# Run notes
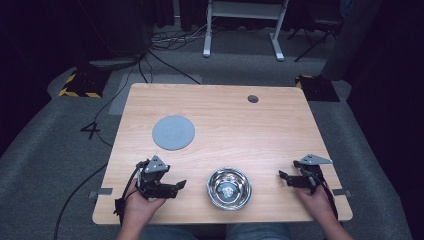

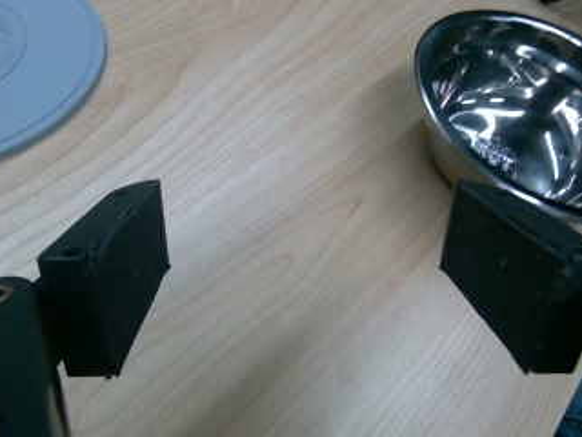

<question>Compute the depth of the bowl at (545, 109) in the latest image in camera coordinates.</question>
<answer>Approximately 23.4 cm</answer>
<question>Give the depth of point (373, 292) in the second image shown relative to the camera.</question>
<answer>Approximately 17.8 cm</answer>
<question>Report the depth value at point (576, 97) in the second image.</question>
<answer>Approximately 22.9 cm</answer>
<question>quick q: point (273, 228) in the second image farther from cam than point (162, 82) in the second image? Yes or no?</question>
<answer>No</answer>
